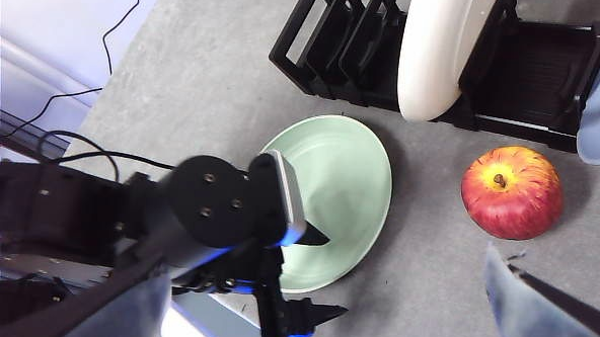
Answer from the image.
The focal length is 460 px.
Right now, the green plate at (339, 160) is 38.6 cm from the gripper tips.
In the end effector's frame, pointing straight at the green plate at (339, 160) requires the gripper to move down.
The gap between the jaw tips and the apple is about 24.3 cm.
